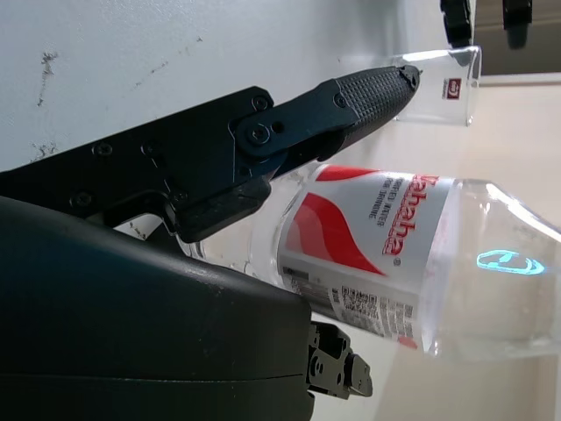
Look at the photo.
Operator: Tell me the distance between the spot at pixel (222, 86) and the spot at pixel (30, 154). Measure in centimetres. Number only.
Robot: 8.2
Operator: Depth of the spot at pixel (222, 86) from the viewer, in centimetres? Number only.
Robot: 15.7
Operator: Do you think the spot at pixel (262, 41) or the spot at pixel (30, 154) is closer to the camera?
Robot: spot at pixel (30, 154)
Operator: How far off is the spot at pixel (277, 21) from whoever took this picture, in centimetres? Number only.
Robot: 17.8
Operator: Estimate depth: the spot at pixel (253, 79). Measure in centimetres. Number only.
Robot: 17.4
Operator: What's the z-distance of the spot at pixel (308, 30) from the camera, in centimetres? Number only.
Robot: 20.3
Operator: Roughly how far is the spot at pixel (262, 41) from the spot at pixel (308, 30) in the actual scene, in centimetres? Number only.
Robot: 4.6
